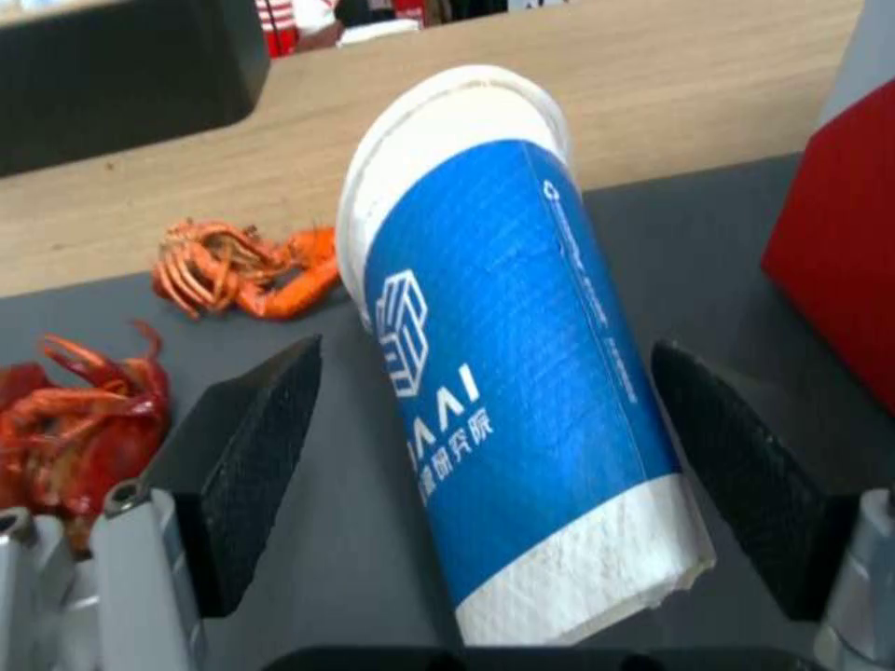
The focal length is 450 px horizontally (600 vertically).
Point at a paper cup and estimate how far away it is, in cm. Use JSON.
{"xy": [507, 363], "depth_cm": 11.0}
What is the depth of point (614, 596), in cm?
9.3
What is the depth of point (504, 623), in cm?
10.0
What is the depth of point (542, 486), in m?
0.101
